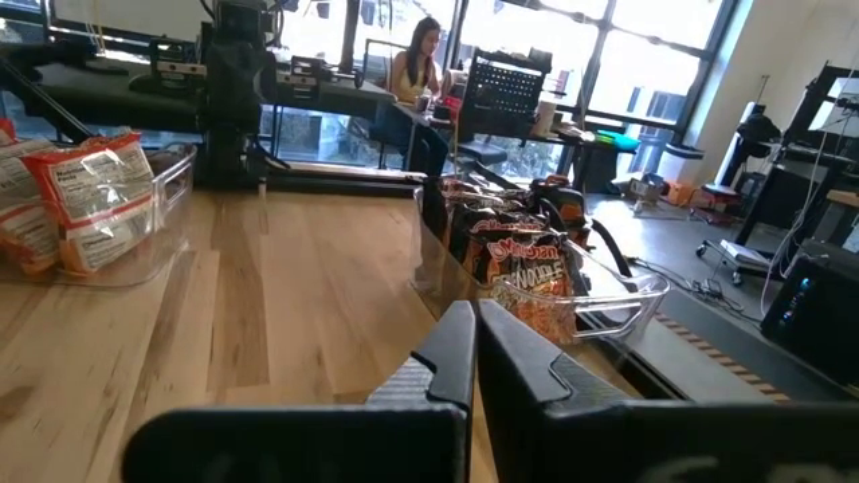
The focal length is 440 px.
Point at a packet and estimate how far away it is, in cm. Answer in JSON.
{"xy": [94, 176], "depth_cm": 39.9}
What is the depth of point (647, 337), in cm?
49.8
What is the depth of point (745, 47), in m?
4.562
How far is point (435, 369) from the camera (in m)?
0.069
